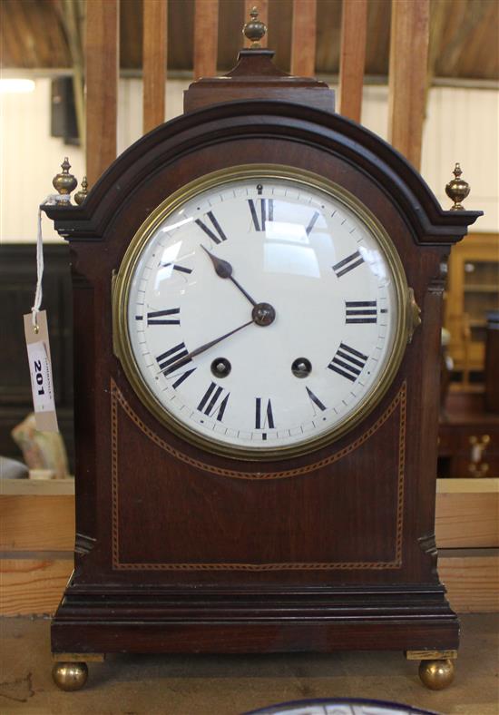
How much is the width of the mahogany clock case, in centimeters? 23.2
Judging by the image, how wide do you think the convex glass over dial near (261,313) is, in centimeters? 18.5
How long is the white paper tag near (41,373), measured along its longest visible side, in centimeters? 8.0
